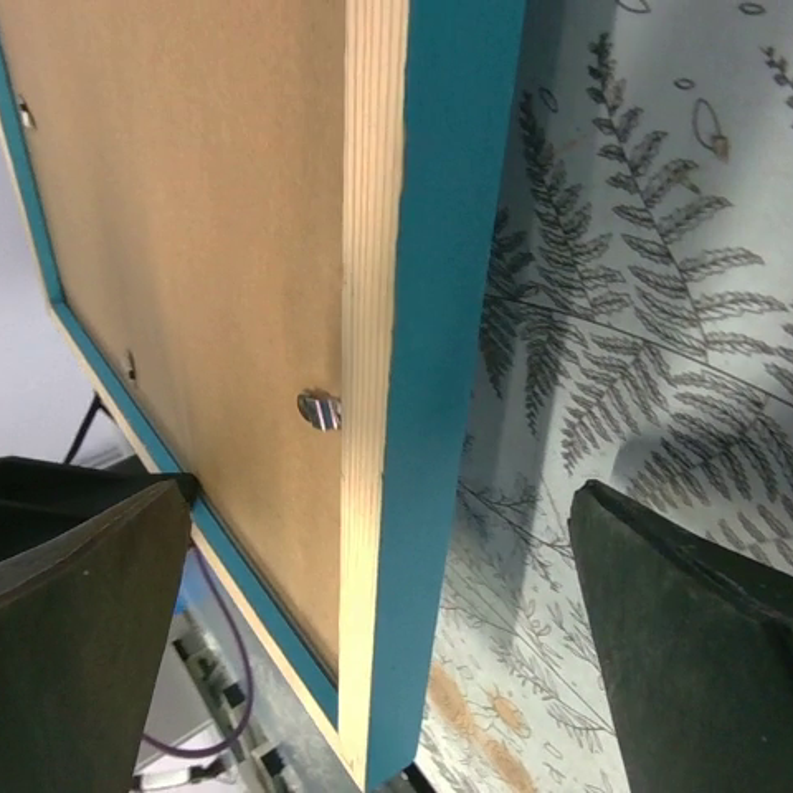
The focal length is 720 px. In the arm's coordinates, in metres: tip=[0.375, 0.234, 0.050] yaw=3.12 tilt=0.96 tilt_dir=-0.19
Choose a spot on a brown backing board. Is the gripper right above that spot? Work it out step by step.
Brown backing board: at (182, 91)
Spot straight below the gripper: (377, 492)
Offset right in the picture ≈ -0.120 m
Offset up in the picture ≈ 0.045 m
Picture right, in the arm's axes = (cos(yaw), sin(yaw)) = (cos(3.12), sin(3.12)) = (-1.000, 0.022)
Picture up, in the arm's axes = (-sin(yaw), cos(yaw)) = (-0.022, -1.000)
Move = offset right * picture right + offset up * picture up = -0.120 * (-1.000, 0.022) + 0.045 * (-0.022, -1.000) = (0.119, -0.048) m
Goal = tip + move = (0.375, 0.234) + (0.119, -0.048) = (0.494, 0.186) m
Length of the move = sqrt(0.119^2 + (-0.048)^2) = 0.128 m
Lined up (within 0.02 m)? 0.128 >= 0.02, so no
